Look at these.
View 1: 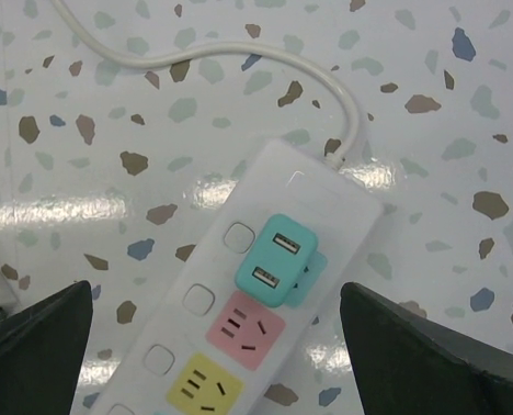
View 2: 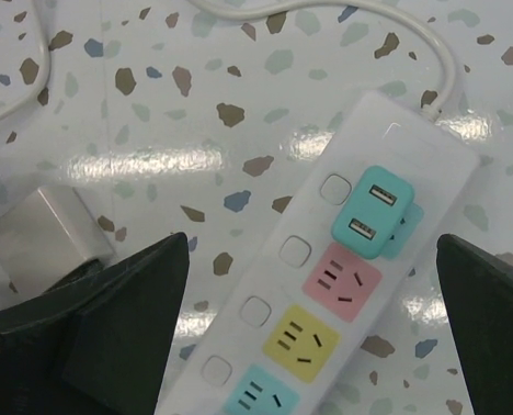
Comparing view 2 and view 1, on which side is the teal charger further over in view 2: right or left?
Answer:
right
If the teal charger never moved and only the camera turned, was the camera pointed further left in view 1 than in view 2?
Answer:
no
